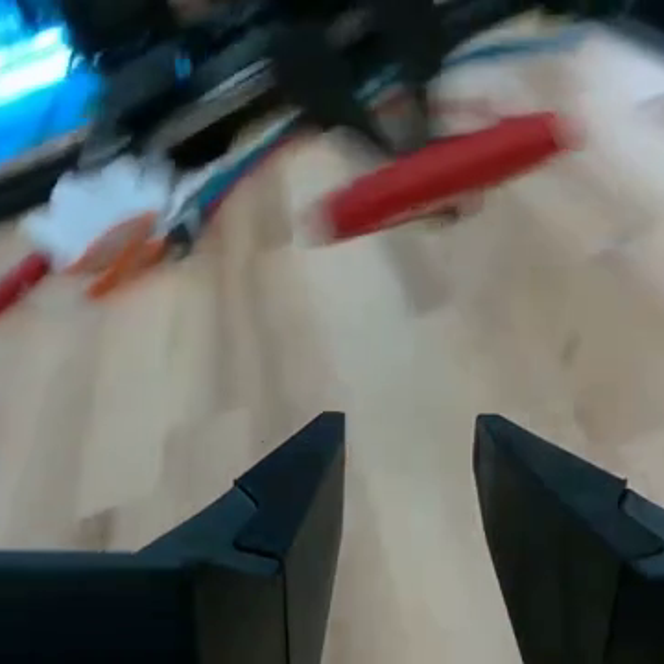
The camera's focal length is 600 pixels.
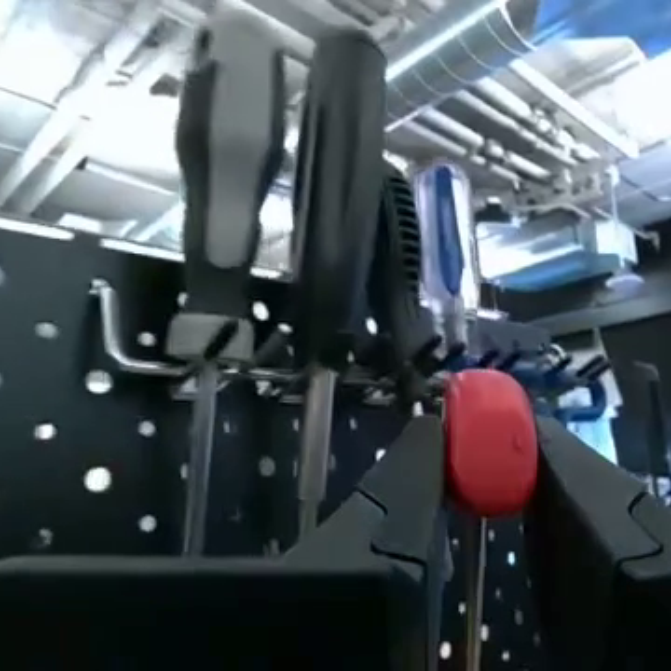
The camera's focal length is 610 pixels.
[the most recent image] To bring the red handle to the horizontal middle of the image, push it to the left.
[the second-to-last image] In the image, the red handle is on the right.
